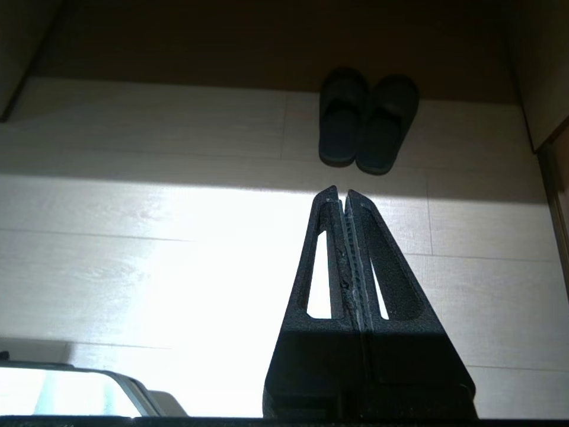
Is it the case that the point at [57, 225] lies farther from the camera than the point at [558, 354]? Reply YES or NO. Answer: YES.
Is it the case that the slippers at [367, 121] lies farther from the camera than the point at [103, 47]? Reply YES or NO. Answer: NO.
I'm wondering how far the slippers at [367, 121] is from the point at [137, 212]. Answer in centimetres. Digits only. Answer: 50.6
